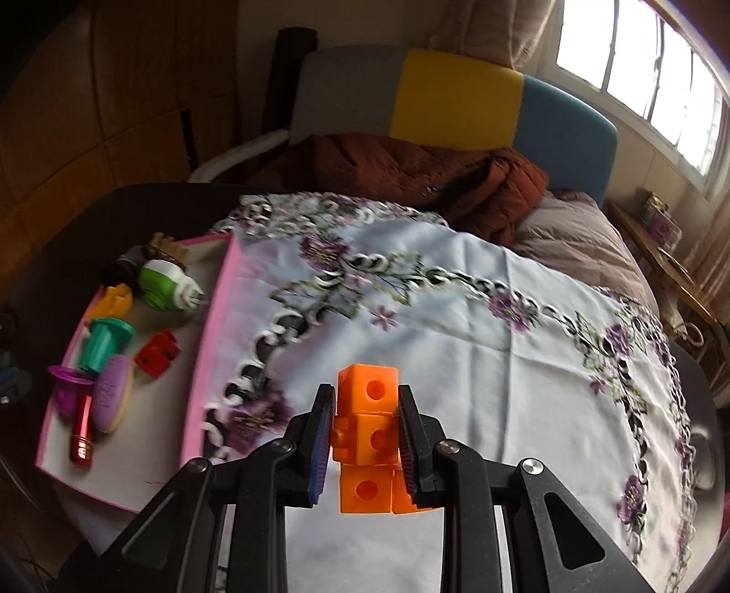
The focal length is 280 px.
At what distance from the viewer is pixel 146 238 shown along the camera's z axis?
0.348m

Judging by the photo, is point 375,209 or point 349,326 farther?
point 375,209

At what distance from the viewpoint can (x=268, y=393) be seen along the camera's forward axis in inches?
8.19

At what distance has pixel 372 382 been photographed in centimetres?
10.9

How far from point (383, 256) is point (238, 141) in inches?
54.33

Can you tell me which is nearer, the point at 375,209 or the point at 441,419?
the point at 441,419

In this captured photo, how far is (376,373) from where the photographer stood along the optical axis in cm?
10.8

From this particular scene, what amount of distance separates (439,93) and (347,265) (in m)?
0.738

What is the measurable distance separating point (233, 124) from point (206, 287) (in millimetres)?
1332

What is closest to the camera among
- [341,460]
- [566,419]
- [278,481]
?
[278,481]

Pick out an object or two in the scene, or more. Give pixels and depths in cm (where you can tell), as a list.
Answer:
- brown coat (411, 174): 59.1 cm
- flowered tablecloth (479, 347): 25.8 cm
- red tube (82, 429)
- tray (205, 347): 20.0 cm

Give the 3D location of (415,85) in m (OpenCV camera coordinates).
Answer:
(0.160, -0.718, 0.630)

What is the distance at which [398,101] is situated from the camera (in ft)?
2.215

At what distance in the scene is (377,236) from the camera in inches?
13.93

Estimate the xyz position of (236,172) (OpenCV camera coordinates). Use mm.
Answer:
(-483, -560, 887)

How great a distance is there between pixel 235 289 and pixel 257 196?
190mm

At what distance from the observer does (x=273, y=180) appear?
0.686 metres

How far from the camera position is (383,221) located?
15.21 inches
